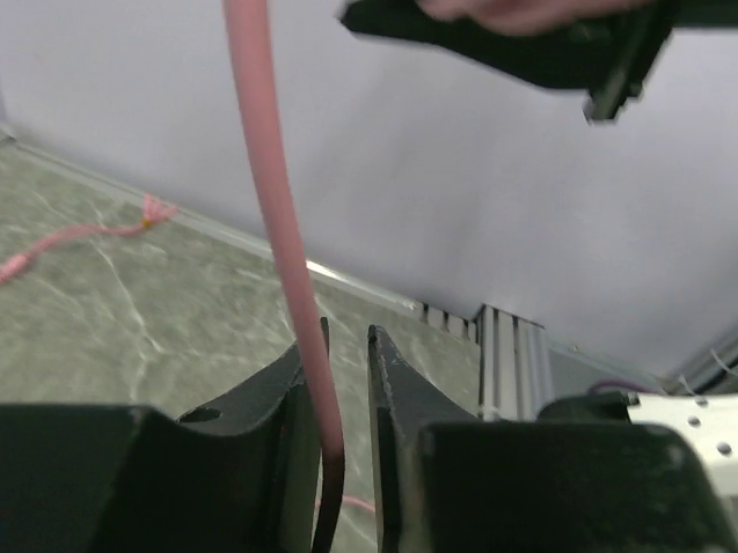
Any idea how far the spot at (341,244) is from the spot at (530,216) in millimeters?
Answer:
~247 mm
What's the range from the camera to the spot at (341,244) in millimeters?
Answer:
~625 mm
Could you work out the distance between the spot at (426,212) and the spot at (509,354) in millimeters?
Answer:
~208 mm
Depth of the spot at (509,354) minus depth of the spot at (146,496) in millimeters?
Answer:
~541 mm
